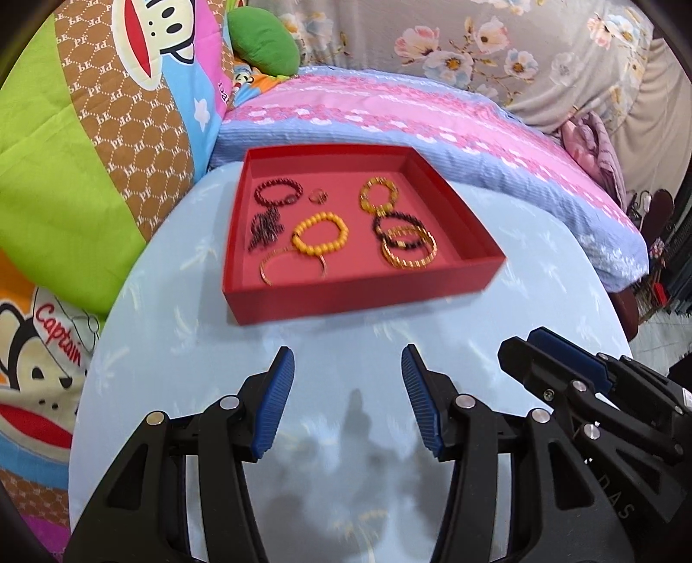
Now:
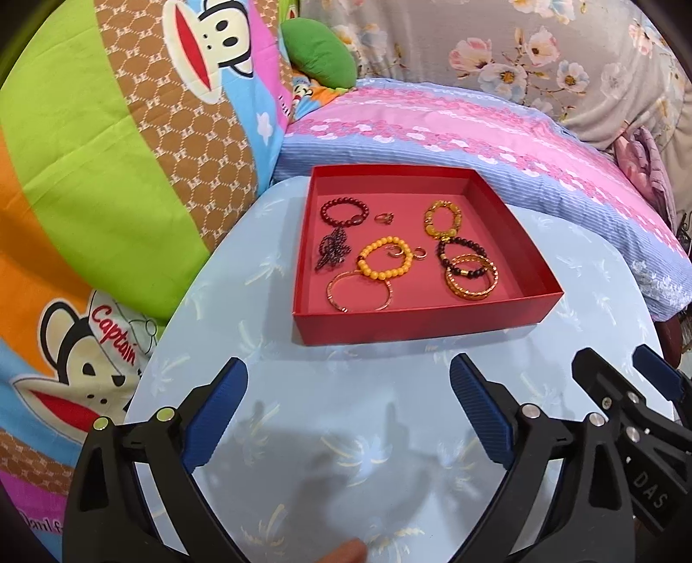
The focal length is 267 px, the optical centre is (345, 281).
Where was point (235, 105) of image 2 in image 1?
[173, 91]
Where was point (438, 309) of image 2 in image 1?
[372, 276]
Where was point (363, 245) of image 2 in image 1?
[297, 222]
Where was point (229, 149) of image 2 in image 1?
[166, 135]
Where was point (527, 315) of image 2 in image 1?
[469, 282]
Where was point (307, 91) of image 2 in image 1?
[248, 79]
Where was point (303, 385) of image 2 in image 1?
[241, 366]
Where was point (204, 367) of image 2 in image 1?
[145, 359]
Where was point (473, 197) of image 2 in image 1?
[410, 173]
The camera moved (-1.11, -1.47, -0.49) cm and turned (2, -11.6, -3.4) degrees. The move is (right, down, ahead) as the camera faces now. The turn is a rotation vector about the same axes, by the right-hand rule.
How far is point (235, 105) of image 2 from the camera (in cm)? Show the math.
Match in image 1: (173, 91)
Lens distortion: too large to triangulate
Depth by eye ≈ 29.1 cm
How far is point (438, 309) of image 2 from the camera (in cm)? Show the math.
Match in image 1: (372, 276)
Lens distortion: small
With the camera's turn undone = (372, 276) rotated by (-2, 11.6, 3.4) degrees = (428, 289)
Parallax in y = 289 − 309 = -20 px
Pixels from centre = 289 − 281 = 8 px
Depth = (focal length × move down − pixels from centre × move ahead) / parallax = (267 × (-1.47) − 8 × (-0.49)) / (-20) = (-392.49 − (-3.92)) / (-20) = -388.57 / (-20) = 19.4 cm
